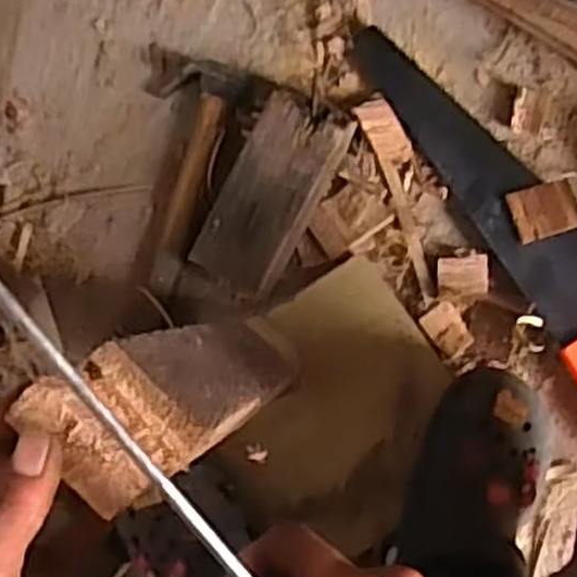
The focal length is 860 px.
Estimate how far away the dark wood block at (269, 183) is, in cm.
67.9
